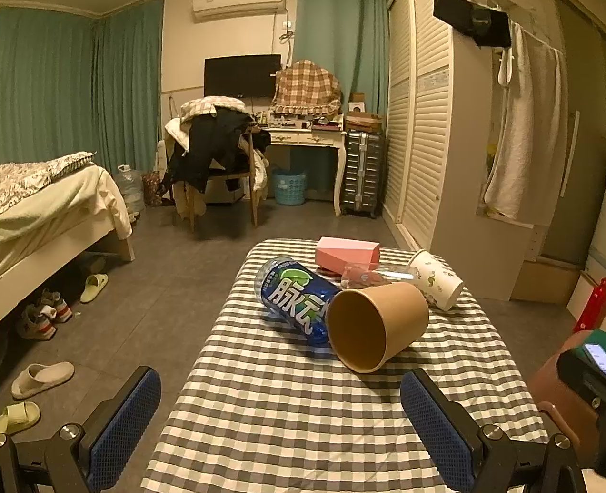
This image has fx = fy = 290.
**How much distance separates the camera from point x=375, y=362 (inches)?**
~11.2 inches

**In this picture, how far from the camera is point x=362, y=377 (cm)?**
~27.7 centimetres

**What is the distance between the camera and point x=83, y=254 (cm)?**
~147.1 centimetres

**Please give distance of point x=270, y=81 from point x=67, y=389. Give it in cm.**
~269.5 centimetres

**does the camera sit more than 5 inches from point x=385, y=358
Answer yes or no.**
Yes

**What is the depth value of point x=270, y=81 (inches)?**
~94.4 inches

